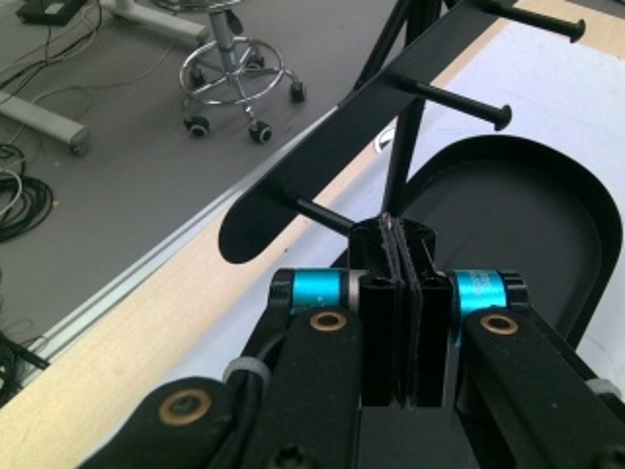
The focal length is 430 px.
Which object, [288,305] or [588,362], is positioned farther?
[588,362]

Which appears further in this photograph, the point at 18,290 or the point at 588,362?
the point at 18,290

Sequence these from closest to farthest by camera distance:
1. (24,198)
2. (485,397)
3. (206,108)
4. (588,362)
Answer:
(485,397) → (588,362) → (24,198) → (206,108)

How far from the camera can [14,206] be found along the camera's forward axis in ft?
4.061

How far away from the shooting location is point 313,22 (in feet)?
5.342

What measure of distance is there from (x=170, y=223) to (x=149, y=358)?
2.999 ft

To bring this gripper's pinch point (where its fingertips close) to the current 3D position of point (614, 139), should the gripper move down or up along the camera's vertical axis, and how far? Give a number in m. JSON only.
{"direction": "up", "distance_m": 0.095}

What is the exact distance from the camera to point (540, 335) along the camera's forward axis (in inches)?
2.55

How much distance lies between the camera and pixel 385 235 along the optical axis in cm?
10.4

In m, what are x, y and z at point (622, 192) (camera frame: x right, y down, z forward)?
(0.262, -0.036, 0.336)

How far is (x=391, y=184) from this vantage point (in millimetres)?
250

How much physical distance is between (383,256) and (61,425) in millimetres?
297

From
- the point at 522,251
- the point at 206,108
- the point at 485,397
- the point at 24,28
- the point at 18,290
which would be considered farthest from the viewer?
the point at 24,28

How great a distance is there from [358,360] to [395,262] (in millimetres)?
33

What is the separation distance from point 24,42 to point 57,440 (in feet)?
6.185

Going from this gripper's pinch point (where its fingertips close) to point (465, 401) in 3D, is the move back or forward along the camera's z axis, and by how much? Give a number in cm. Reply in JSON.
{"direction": "back", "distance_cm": 4.1}

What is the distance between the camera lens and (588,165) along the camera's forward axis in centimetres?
35.5

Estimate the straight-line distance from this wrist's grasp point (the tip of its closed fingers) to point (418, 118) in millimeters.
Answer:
118

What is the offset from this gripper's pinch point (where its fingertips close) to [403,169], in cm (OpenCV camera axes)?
(3.2, -4.4, 12.4)

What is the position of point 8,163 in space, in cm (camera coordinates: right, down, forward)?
(-90.0, -21.2, 133.3)

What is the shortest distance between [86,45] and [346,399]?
76.87 inches

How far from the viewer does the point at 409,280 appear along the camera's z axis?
84 millimetres

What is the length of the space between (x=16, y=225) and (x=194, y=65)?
691 millimetres

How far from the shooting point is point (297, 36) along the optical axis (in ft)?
5.204

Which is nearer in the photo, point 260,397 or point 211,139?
point 260,397

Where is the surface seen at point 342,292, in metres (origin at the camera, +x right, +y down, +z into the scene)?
(0.006, 0.012, 0.086)

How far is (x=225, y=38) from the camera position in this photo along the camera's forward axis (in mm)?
1133
